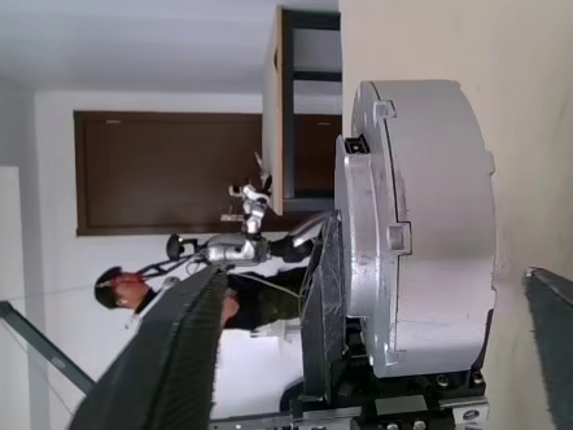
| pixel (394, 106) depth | 12.3 cm |
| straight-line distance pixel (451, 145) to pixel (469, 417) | 10.0 cm |
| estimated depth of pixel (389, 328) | 11.5 cm |
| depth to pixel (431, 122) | 11.9 cm |
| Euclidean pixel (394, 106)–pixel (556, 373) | 6.8 cm |
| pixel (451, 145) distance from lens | 11.6 cm |
